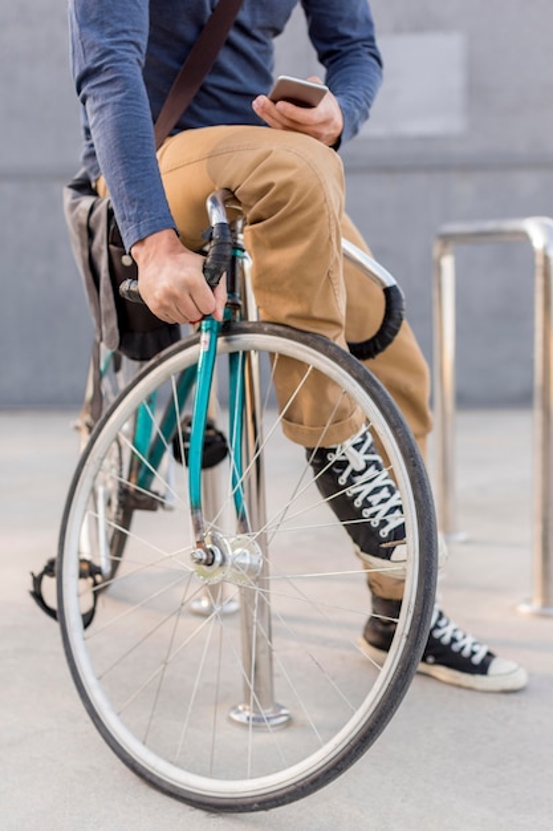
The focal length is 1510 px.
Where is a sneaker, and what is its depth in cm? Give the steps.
Location: (444, 652)
Endpoints: (368, 620), (525, 685)
Size in the image = sqrt((525 - 368)^2 + (685 - 620)^2) = 170 px
Physical size: about 31.9 cm
Distance from the camera = focal length * physical size / size in the image = 1510 * 31.9 / 170 = 283.3 cm
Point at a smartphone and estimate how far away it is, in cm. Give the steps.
Location: (297, 92)
Endpoints: (272, 89), (325, 94)
Size in the image = sqrt((325 - 272)^2 + (94 - 89)^2) = 53 px
Physical size: about 8.3 cm
Distance from the camera = focal length * physical size / size in the image = 1510 * 8.3 / 53 = 236.5 cm
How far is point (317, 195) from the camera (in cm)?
228.4
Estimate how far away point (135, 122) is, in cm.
228.5
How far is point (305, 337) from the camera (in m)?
2.315
